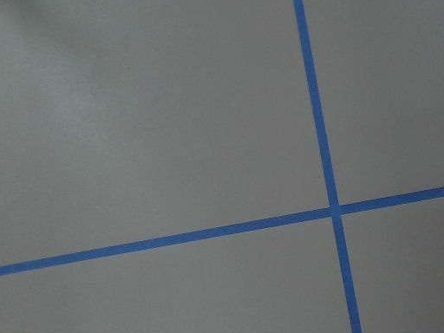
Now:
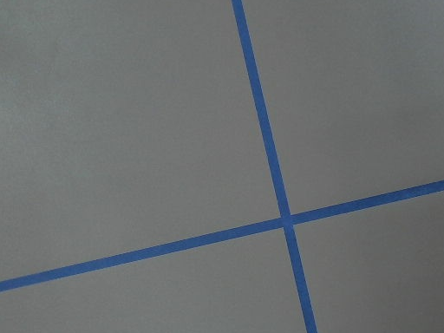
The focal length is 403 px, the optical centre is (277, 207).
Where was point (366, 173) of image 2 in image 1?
[415, 168]
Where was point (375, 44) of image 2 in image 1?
[430, 43]
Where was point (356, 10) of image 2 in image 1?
[413, 10]
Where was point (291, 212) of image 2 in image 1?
[340, 203]
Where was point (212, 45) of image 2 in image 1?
[271, 41]
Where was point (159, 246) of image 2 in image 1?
[215, 229]
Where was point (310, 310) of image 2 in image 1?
[354, 296]
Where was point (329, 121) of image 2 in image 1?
[381, 117]
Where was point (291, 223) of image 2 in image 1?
[339, 213]
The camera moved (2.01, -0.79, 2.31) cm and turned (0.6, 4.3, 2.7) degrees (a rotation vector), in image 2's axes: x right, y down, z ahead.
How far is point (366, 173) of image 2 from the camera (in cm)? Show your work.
In image 1: (415, 168)
Lens distortion: small
Corrected for the turn = (415, 168) rotated by (-0.6, -4.3, -2.7) degrees = (380, 167)
Disparity in x = 380 − 366 = 14 px
Pixels from centre = 380 − 277 = 103 px
Depth = (focal length × move right − pixels from centre × move ahead) ÷ disparity = (403 × 2.01 − 103 × 2.31) ÷ 14 = (810.03 − 237.93) ÷ 14 = 572.1 ÷ 14 = 40.9 cm
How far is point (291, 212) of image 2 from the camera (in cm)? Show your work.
In image 1: (340, 203)
Lens distortion: small
Corrected for the turn = (340, 203) rotated by (-0.6, -4.3, -2.7) degrees = (309, 205)
Disparity in x = 309 − 291 = 18 px
Pixels from centre = 309 − 277 = 32 px
Depth = (focal length × move right − pixels from centre × move ahead) ÷ disparity = (403 × 2.01 − 32 × 2.31) ÷ 18 = (810.03 − 73.92) ÷ 18 = 736.11 ÷ 18 = 40.9 cm
